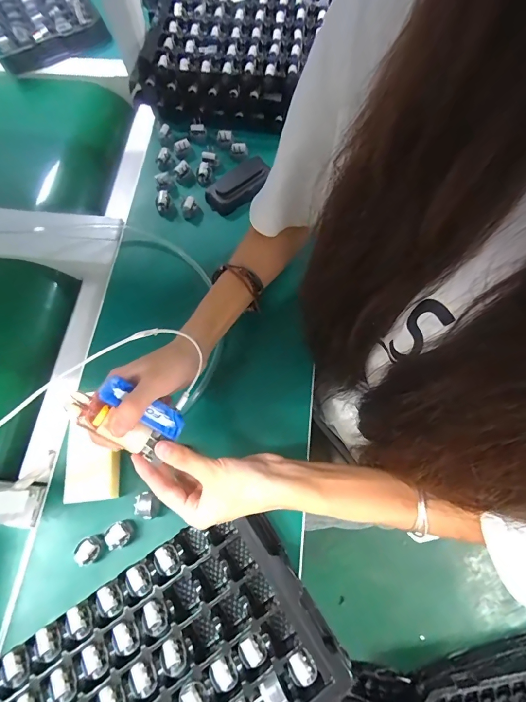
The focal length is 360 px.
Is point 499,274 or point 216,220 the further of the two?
point 216,220

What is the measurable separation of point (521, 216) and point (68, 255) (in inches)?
21.59

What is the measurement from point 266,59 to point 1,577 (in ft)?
2.493

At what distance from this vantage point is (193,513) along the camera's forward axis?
1.028 feet

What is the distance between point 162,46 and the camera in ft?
1.831

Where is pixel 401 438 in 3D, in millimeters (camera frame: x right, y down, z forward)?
(130, 83, 338)

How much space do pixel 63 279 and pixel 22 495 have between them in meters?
0.325

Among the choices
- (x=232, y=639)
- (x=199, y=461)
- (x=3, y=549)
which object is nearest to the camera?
(x=199, y=461)

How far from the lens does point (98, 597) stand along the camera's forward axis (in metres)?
0.362

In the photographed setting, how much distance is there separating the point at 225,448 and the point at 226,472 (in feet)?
0.416

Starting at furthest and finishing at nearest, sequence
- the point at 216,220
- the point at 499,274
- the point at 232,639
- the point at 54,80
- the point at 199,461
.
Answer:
the point at 54,80, the point at 216,220, the point at 232,639, the point at 199,461, the point at 499,274

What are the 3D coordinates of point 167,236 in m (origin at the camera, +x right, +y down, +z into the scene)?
(-0.142, -0.171, 0.538)

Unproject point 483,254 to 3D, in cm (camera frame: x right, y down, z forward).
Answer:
(12.1, -5.3, 19.7)

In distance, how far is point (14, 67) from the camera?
66.2 centimetres

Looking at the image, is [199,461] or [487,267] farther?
[199,461]

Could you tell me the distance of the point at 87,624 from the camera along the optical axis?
354 mm

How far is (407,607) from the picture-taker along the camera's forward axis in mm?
996

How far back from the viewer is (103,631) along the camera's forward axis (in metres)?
0.348

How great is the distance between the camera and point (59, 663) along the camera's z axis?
1.118 feet

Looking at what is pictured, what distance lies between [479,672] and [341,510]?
0.924 meters

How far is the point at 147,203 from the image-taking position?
1.837ft

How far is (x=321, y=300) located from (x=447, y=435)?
8.25 inches

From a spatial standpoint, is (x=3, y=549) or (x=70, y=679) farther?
(x=3, y=549)
